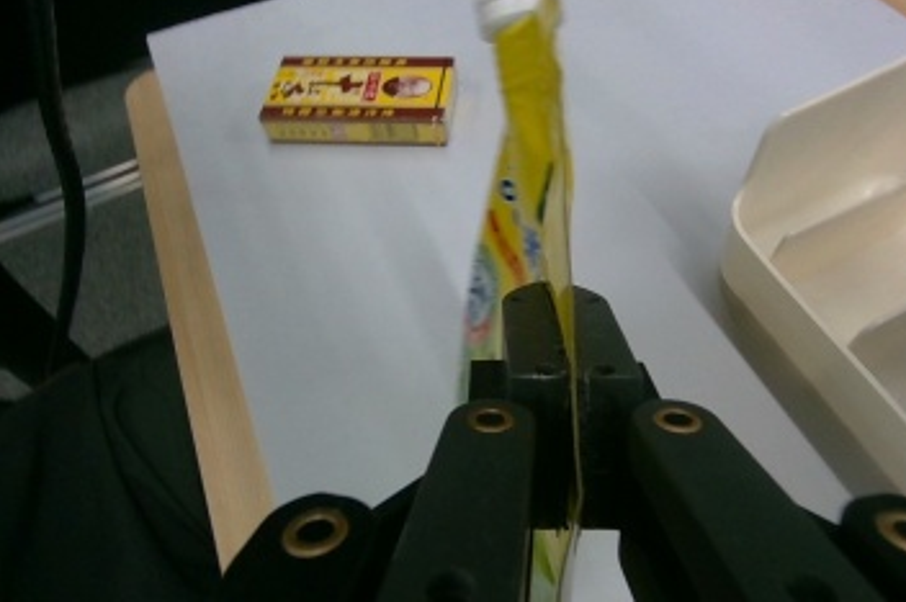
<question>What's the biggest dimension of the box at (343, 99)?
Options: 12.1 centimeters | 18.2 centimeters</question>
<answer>12.1 centimeters</answer>
